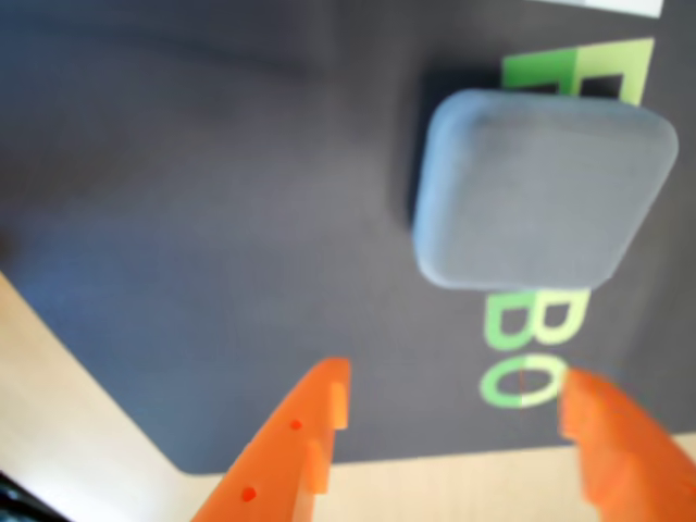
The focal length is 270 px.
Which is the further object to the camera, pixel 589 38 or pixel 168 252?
pixel 168 252

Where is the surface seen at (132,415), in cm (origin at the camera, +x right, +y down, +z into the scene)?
(-15.9, 11.9, 20.4)

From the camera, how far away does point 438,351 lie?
0.178m

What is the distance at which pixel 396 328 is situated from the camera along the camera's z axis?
169 mm

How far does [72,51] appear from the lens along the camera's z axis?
9.9cm

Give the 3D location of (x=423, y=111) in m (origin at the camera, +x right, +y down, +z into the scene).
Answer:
(0.035, -0.062, 0.112)

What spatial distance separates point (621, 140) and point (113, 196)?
0.207 metres

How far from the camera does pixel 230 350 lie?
17.4cm

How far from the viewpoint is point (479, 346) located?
0.177 meters

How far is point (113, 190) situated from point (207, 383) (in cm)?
13.5

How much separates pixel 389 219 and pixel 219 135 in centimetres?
8.6

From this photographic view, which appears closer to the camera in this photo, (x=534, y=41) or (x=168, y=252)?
(x=534, y=41)

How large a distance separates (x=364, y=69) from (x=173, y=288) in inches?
5.73

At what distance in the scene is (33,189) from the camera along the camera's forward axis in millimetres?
123

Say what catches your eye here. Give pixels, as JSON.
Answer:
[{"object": "usb", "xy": [541, 188]}]

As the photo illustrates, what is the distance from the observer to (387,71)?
105 millimetres

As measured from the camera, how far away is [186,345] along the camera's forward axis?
171mm

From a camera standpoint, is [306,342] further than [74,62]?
Yes
